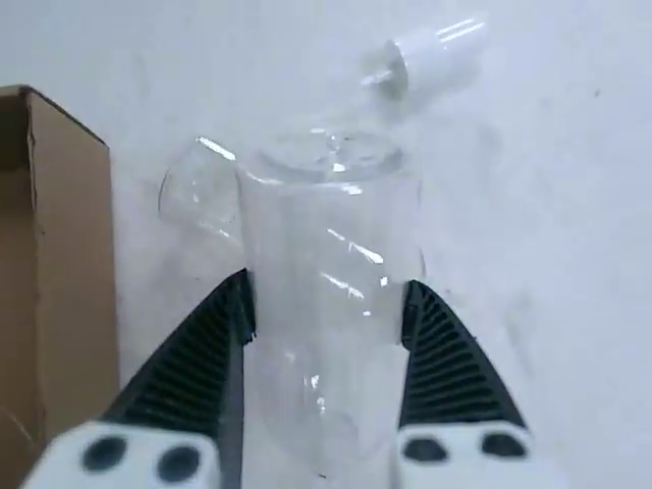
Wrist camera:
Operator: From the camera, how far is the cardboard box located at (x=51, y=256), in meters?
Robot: 0.157m
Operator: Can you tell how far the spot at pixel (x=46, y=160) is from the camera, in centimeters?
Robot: 16.3cm
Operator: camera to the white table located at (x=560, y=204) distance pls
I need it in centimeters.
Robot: 19.7cm
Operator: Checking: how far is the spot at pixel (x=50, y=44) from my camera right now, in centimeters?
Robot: 23.4cm
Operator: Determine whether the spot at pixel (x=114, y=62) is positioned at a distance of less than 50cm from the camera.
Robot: Yes
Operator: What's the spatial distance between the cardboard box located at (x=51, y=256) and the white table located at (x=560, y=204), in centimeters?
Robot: 19.8cm
